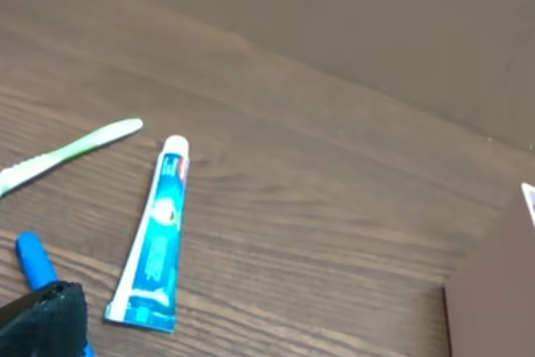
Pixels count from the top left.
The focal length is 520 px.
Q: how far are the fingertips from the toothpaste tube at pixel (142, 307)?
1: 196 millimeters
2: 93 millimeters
1: 196 millimeters
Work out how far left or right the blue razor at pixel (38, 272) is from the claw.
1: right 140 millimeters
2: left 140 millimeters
2: left 140 millimeters
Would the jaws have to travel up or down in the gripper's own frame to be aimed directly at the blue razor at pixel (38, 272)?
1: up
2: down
2: down
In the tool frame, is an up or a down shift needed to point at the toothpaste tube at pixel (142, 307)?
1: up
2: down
2: down
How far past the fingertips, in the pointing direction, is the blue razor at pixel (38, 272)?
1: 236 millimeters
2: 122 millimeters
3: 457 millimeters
2: 122 millimeters
